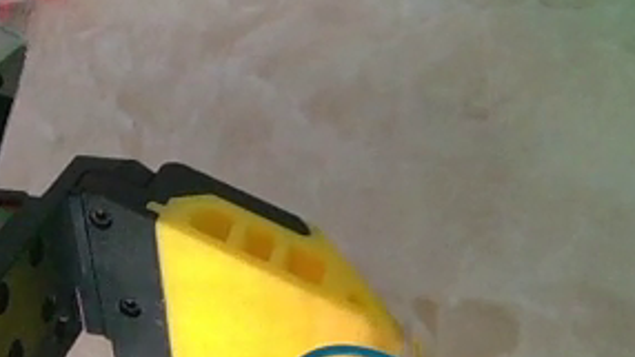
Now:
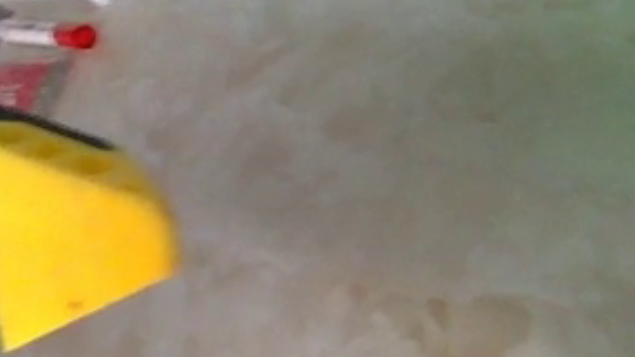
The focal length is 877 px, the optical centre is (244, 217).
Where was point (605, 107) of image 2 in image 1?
[599, 117]
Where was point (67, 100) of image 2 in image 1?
[32, 48]
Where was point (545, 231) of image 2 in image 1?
[534, 240]
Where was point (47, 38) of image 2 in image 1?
out of view
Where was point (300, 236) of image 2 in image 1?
hidden
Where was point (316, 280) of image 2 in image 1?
hidden
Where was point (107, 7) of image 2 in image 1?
out of view
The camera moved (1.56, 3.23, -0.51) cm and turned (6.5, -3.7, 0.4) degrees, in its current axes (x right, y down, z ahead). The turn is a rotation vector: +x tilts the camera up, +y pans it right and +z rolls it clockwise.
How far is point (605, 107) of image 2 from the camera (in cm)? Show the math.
In image 1: (599, 117)
Lens distortion: small
With the camera's turn undone = (599, 117) rotated by (-6.5, 3.7, -0.4) degrees = (664, 213)
Shift in y = 213 − 107 = 106 px
Pixels from centre = 213 − 217 = -4 px
Depth = (focal length × move down − pixels from centre × move ahead) / shift = (877 × 3.23 − (-4) × (-0.51)) / 106 = (2832.71 − 2.04) / 106 = 2830.67 / 106 = 26.7 cm
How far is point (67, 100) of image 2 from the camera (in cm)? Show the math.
In image 1: (32, 48)
Lens distortion: small
With the camera's turn undone = (32, 48) rotated by (-6.5, 3.7, -0.4) degrees = (93, 152)
Shift in y = 152 − 100 = 52 px
Pixels from centre = 152 − 217 = -65 px
Depth = (focal length × move down − pixels from centre × move ahead) / shift = (877 × 3.23 − (-65) × (-0.51)) / 52 = (2832.71 − 33.15) / 52 = 2799.56 / 52 = 53.8 cm
